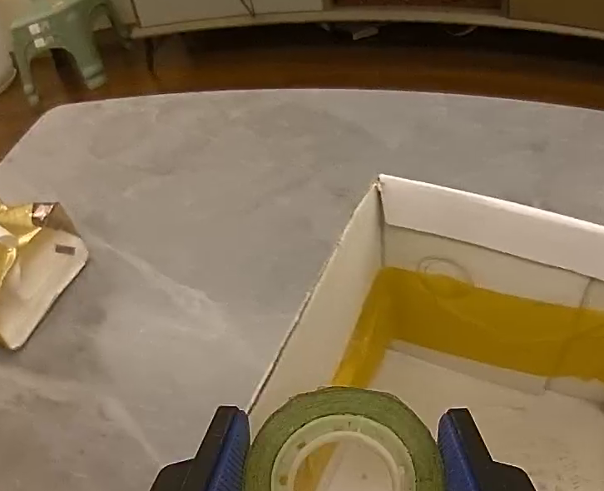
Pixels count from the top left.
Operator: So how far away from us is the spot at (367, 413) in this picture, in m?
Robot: 0.116 meters
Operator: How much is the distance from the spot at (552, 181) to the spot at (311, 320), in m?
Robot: 0.283 meters
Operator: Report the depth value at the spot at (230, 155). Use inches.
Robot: 17.1 inches
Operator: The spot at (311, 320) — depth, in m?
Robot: 0.159 meters
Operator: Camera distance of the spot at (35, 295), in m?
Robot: 0.329 meters
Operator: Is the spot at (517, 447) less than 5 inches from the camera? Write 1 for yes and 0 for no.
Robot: 0
